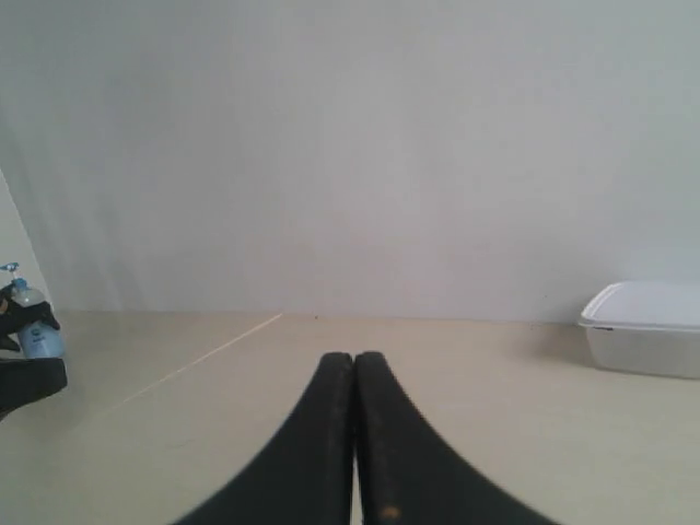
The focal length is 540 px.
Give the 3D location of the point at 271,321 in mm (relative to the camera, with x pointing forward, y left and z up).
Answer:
(1167, 165, -172)

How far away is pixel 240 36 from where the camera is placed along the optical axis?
3.161 feet

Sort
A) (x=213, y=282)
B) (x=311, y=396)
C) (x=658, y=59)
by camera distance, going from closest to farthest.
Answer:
1. (x=311, y=396)
2. (x=658, y=59)
3. (x=213, y=282)

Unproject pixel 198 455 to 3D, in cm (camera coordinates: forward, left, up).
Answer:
(67.5, 18.6, -26.6)

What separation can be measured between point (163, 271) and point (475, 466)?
1.013m

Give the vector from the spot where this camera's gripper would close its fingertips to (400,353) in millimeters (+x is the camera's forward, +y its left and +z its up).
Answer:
(713, -80, -140)

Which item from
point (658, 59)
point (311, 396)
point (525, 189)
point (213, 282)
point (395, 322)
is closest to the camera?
point (311, 396)

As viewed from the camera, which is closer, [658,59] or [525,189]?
[658,59]

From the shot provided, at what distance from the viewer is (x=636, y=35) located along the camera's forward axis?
622 millimetres

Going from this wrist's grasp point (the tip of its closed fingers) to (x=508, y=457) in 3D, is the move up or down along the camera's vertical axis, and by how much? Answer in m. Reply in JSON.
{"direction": "down", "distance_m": 0.175}

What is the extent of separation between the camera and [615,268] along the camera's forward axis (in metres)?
0.735

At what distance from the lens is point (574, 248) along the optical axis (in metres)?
0.760

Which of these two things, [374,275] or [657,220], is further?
[374,275]

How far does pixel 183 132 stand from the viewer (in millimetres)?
1123

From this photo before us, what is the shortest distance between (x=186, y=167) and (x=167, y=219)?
0.162 m

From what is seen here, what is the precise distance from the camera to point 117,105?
3.942 ft

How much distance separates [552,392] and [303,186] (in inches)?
22.62

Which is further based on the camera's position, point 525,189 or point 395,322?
point 395,322

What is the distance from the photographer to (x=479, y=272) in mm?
868

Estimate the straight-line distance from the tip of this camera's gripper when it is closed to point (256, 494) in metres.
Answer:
0.056

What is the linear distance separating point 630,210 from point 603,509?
0.401 meters

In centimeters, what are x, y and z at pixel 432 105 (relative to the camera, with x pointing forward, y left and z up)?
(80.9, -12.6, 20.4)

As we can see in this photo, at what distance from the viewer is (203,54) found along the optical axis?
1.021 metres

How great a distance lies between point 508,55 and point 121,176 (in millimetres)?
946

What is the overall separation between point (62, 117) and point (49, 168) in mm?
193

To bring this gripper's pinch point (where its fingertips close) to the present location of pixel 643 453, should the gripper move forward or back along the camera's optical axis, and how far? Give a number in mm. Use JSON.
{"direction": "forward", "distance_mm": 361}

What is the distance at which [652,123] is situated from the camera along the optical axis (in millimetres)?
646
